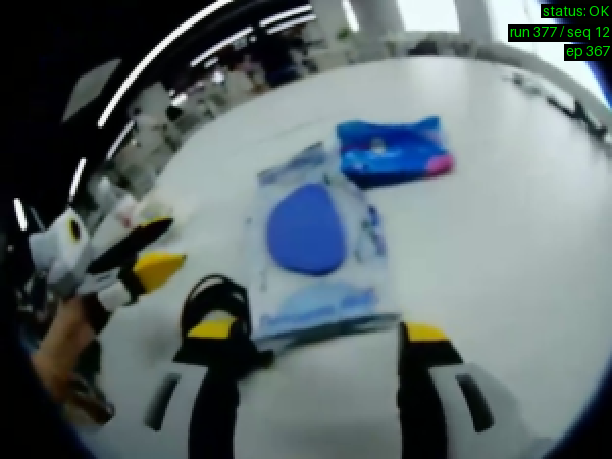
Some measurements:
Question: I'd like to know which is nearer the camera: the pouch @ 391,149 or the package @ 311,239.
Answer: The package.

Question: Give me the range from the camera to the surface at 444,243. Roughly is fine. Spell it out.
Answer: One hundred forty-three millimetres.

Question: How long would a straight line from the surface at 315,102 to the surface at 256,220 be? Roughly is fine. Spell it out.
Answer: Three hundred seventy-five millimetres.

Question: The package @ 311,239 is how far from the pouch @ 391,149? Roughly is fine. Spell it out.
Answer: One hundred forty millimetres.

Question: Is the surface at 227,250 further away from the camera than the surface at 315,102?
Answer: No.

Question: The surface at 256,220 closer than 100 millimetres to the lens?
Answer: No.

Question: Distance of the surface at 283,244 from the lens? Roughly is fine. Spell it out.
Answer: One hundred eighty-four millimetres.

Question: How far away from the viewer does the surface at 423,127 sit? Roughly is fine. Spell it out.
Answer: One hundred eighty-nine millimetres.

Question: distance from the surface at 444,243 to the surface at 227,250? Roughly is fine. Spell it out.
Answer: Two hundred twenty-six millimetres.

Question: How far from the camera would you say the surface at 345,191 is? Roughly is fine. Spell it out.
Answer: Two hundred four millimetres.

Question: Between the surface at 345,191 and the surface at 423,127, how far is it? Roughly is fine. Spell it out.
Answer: One hundred twenty-four millimetres.

